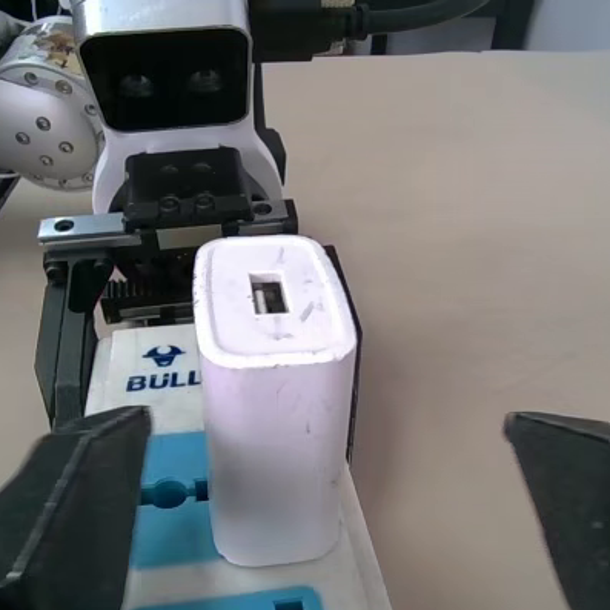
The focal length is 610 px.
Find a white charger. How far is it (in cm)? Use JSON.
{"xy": [277, 334], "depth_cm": 9.9}
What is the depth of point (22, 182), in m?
0.36
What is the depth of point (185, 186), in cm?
18.3
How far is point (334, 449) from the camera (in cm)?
10.5
